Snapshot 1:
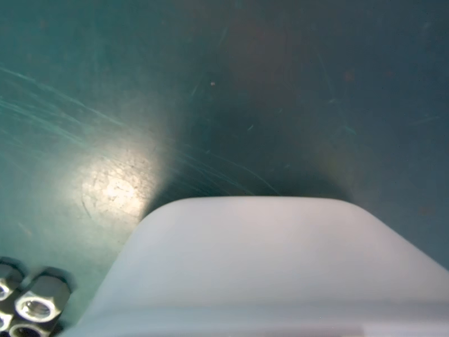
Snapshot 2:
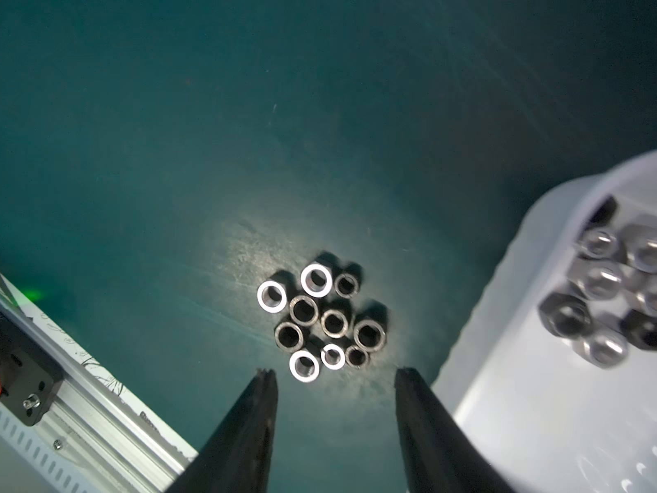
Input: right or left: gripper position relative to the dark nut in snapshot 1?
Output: right
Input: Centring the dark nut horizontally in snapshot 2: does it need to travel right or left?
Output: left
